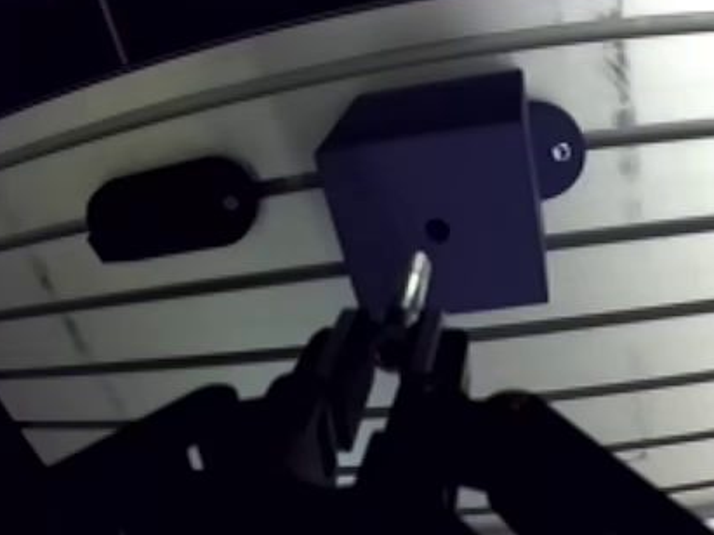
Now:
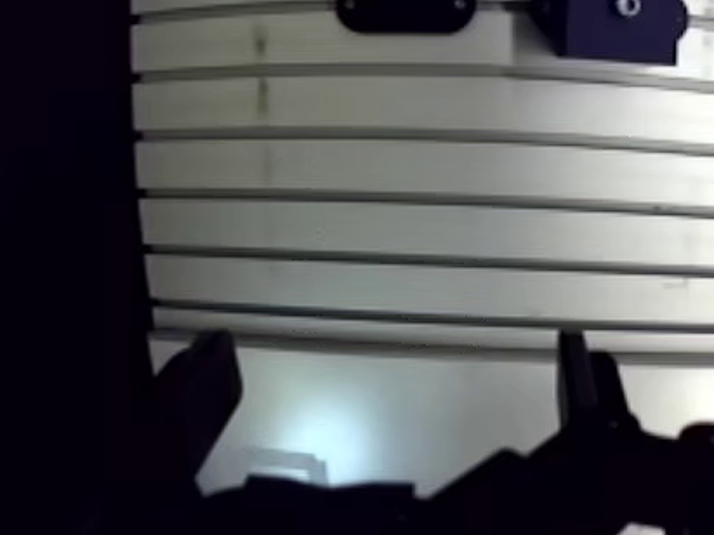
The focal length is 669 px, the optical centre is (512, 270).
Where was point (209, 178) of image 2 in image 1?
[70, 412]
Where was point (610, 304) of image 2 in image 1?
hidden
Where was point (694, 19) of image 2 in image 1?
[599, 138]
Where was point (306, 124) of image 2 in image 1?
[132, 358]
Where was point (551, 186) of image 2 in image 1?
hidden
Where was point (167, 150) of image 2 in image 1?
[21, 388]
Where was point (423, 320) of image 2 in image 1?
hidden
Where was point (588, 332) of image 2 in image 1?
hidden
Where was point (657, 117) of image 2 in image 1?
[564, 287]
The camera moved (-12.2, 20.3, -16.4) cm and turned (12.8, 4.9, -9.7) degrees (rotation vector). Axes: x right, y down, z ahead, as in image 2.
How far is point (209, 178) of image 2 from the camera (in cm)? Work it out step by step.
Match in image 1: (70, 412)
Lens distortion: too large to triangulate
Depth by eye ≈ 50.5 cm
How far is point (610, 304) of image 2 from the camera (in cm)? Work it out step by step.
Match in image 1: hidden, so can't triangulate
Depth by eye ≈ 54.3 cm
